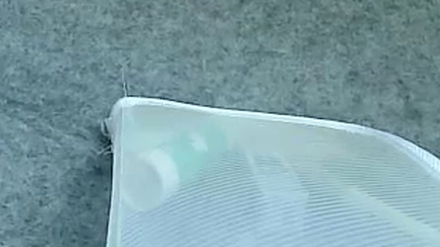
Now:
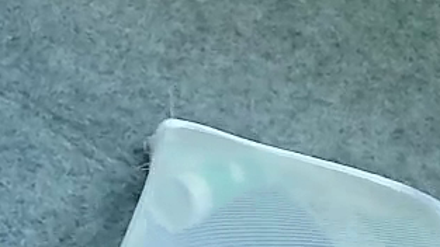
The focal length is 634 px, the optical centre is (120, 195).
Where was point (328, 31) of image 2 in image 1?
out of view
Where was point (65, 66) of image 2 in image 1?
[14, 49]
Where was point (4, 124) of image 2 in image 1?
out of view
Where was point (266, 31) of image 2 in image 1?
out of view
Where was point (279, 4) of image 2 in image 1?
out of view
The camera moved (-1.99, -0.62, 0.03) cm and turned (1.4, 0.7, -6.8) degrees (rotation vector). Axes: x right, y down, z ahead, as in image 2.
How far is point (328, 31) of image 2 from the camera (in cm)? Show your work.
Match in image 1: out of view, so can't triangulate
Depth by eye ≈ 31.7 cm
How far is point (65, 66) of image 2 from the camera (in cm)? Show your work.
Match in image 1: (14, 49)
Lens distortion: small
Corrected for the turn = (14, 49) rotated by (-1.4, -0.7, 6.8) degrees = (24, 53)
Parallax in x = 24 - 65 = -41 px
Pixels from centre = 24 - 120 = -96 px
Depth = (focal length · move right - pixels from centre · move ahead) / parallax = (634 · (-1.99) - (-96) · 0.03) / (-41) = (-1261.66 - (-2.88)) / (-41) = -1258.78 / (-41) = 30.7 cm
